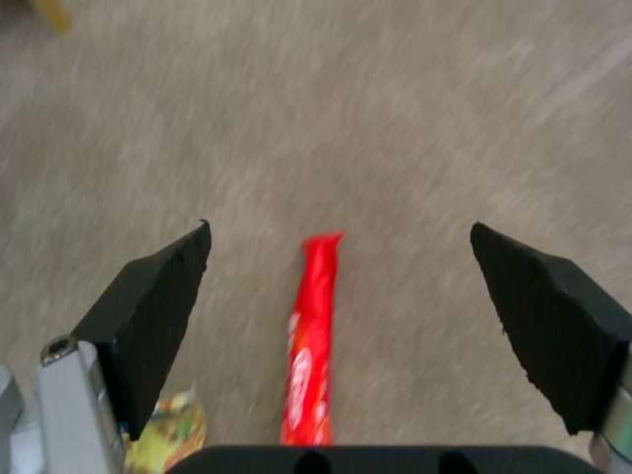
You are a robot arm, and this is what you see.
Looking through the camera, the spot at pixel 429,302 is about 340 mm away.
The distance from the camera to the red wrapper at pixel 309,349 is 268 mm.
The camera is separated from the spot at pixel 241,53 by 457 mm.
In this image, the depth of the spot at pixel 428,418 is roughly 305 mm.
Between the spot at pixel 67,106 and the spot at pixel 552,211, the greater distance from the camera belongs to the spot at pixel 67,106.
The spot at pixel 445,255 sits 355 mm from the camera.
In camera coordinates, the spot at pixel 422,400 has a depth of 310 mm.
